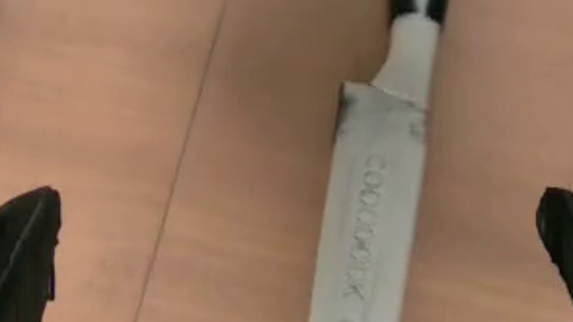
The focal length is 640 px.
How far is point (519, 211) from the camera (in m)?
0.31
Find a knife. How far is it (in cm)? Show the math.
Position in the image: (382, 114)
Endpoints: (333, 145), (424, 158)
Apparent size = √((424 − 333)² + (158 − 145)²) = 92 px
Actual size ≈ 4.5 cm
Depth = focal length × actual size / apparent size = 640 × 4.5 / 92 = 31.3 cm
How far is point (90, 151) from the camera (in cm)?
34.0
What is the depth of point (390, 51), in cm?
32.5
